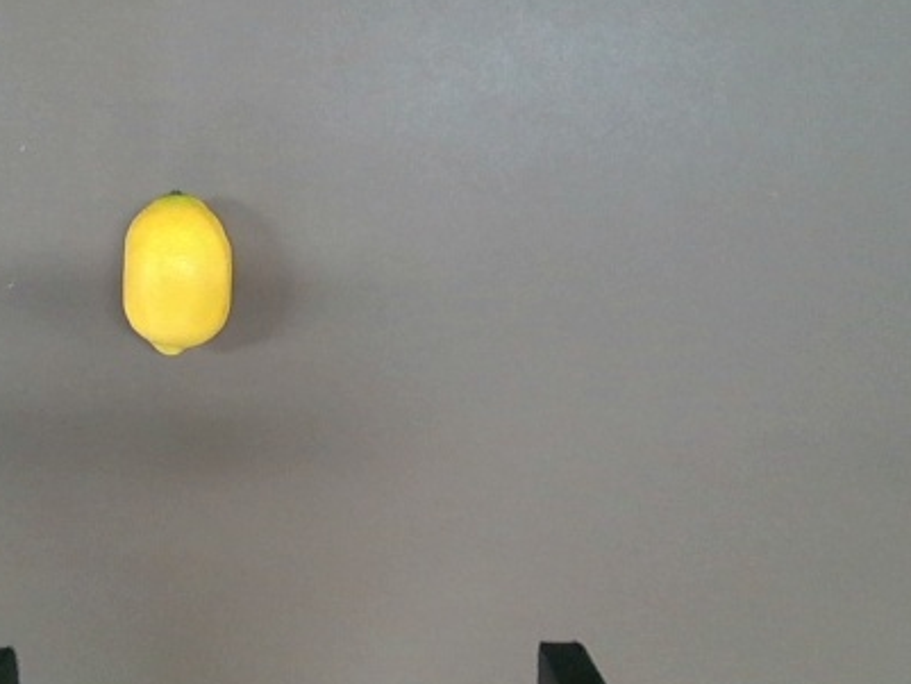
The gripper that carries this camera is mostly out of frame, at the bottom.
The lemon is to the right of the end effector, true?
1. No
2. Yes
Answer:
1. No
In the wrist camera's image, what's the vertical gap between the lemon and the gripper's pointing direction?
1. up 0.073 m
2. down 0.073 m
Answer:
1. up 0.073 m
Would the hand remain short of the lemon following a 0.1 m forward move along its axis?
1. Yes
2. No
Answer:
1. Yes
